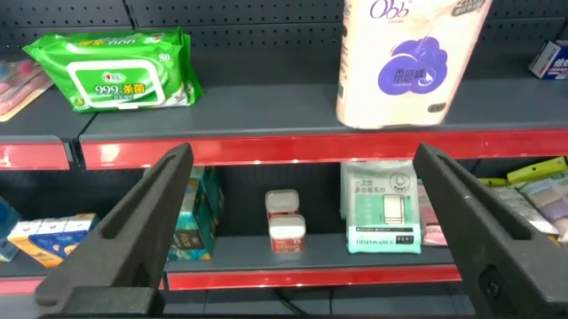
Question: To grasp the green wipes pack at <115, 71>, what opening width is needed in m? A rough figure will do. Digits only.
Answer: 0.11

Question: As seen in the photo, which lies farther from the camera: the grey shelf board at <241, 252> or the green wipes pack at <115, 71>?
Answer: grey shelf board

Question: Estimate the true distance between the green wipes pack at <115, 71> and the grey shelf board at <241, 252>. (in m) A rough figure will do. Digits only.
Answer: 0.47

